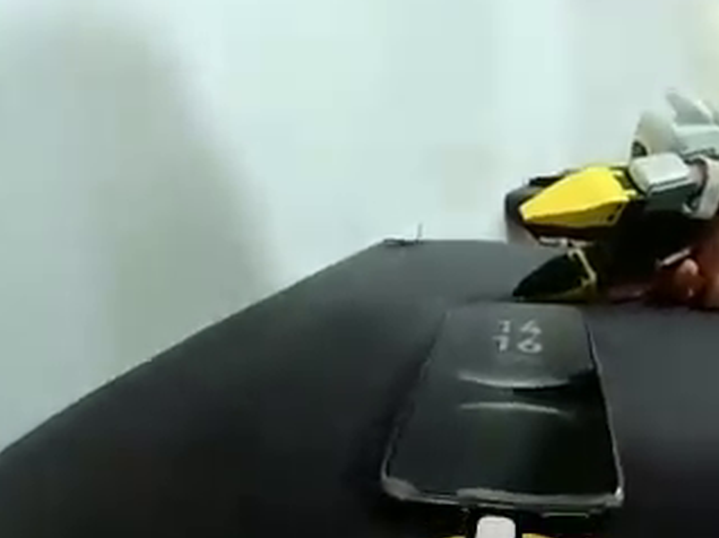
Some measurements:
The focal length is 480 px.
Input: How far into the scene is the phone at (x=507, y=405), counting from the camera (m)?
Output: 0.167 meters.
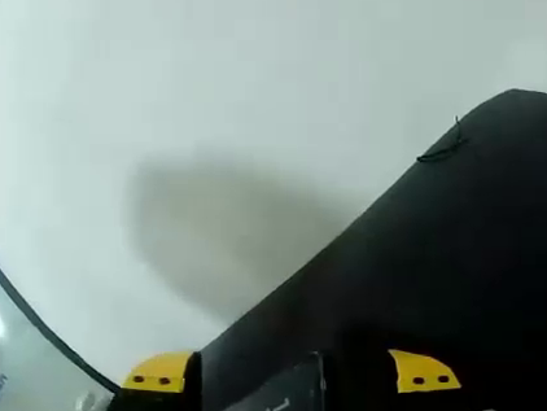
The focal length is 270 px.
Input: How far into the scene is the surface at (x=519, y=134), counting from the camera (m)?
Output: 0.109 meters.
